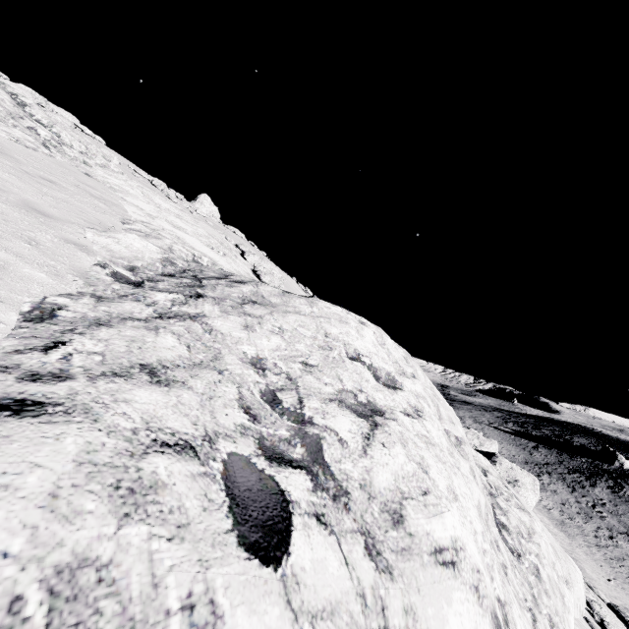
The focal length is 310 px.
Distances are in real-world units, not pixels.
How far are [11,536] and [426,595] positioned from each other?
3495 millimetres

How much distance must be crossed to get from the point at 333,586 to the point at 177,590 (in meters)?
1.39

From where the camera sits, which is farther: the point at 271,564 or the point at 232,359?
the point at 232,359

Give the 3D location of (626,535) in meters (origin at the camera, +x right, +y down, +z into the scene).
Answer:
(31.42, 22.22, 31.67)

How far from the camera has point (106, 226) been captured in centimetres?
750

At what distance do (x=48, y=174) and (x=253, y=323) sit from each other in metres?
8.16

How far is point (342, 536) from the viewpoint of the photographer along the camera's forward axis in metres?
3.10

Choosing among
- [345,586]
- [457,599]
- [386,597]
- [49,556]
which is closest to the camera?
[49,556]

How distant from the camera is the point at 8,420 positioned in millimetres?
2104

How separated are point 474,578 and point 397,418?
205 cm

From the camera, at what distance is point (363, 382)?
536 cm

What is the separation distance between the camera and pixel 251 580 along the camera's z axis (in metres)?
2.08

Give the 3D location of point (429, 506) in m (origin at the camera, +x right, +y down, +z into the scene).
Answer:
(1.42, 2.36, 3.86)

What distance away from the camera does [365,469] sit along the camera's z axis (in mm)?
3854

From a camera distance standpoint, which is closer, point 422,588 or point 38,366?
point 38,366

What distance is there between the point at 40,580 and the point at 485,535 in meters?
5.13

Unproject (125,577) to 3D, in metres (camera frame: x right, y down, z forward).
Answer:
(-1.03, 1.43, 1.71)

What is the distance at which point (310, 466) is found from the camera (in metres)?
3.56

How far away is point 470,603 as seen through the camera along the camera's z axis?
3434 millimetres

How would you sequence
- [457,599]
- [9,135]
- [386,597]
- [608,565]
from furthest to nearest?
[608,565], [9,135], [457,599], [386,597]

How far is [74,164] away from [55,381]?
41.6ft

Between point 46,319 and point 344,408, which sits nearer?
point 46,319

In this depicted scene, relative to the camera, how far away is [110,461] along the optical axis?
215 cm
